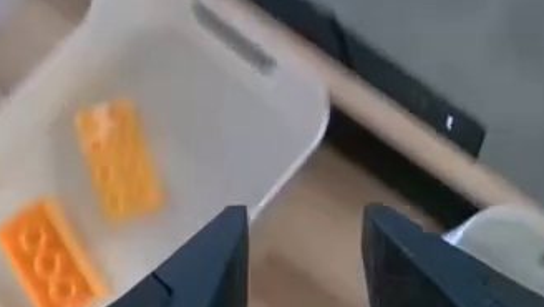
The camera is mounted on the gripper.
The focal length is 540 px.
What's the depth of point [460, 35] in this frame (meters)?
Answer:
Point [460, 35] sits about 1.201 meters away.
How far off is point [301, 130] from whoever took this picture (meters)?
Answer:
I'd say 0.326 meters.
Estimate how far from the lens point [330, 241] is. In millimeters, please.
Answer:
That's 318 millimeters.
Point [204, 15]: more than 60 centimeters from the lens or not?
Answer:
No.
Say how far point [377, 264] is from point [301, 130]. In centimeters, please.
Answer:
Looks like 23.4 centimeters.
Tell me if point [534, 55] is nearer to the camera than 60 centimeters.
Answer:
No.
